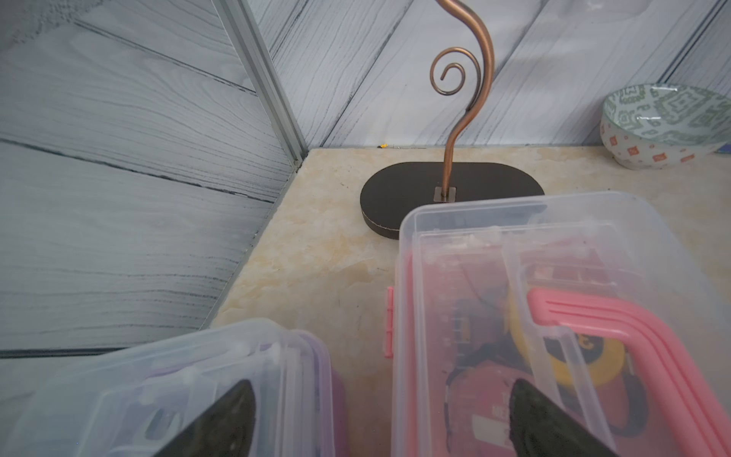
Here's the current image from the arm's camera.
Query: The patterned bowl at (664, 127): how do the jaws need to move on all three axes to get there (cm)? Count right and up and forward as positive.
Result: +33.9, +6.5, +25.8
